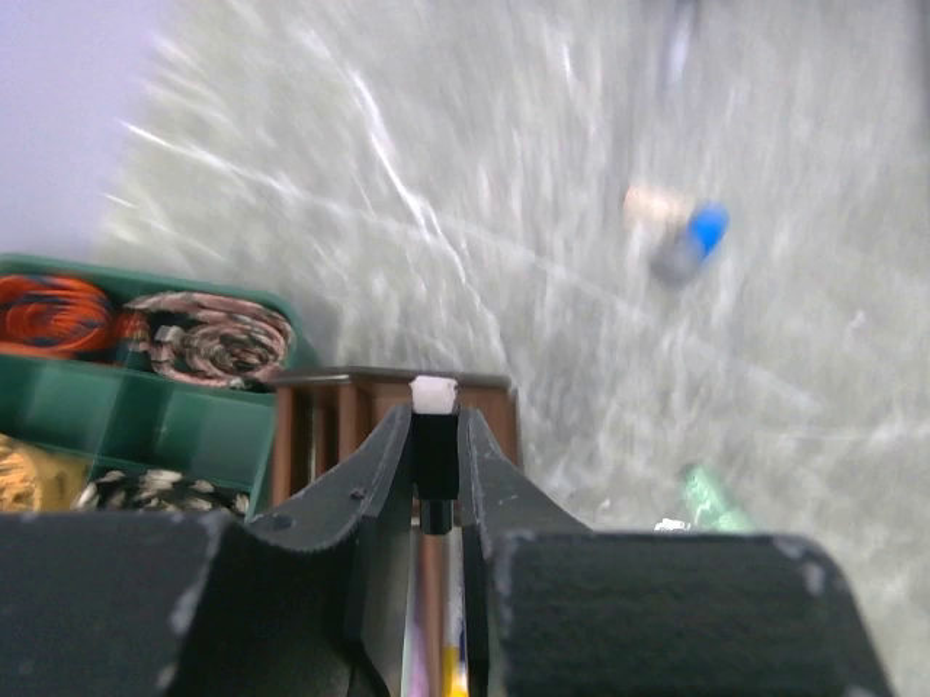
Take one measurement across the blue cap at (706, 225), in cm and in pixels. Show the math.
Real size ≈ 2.9 cm
Endpoints: (694, 212), (719, 238)
Size in pixels = √((719 − 694)² + (238 − 212)²) = 36 px
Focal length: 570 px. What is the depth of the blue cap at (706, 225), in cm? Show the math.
Distance = focal length × real size ÷ size in pixels = 570 × 2.9 ÷ 36 = 45.9 cm
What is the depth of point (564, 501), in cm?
41.0
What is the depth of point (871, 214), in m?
0.460
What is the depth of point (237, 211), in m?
0.472
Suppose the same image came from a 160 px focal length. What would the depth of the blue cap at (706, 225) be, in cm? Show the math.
Distance = focal length × real size ÷ size in pixels = 160 × 2.9 ÷ 36 = 12.9 cm
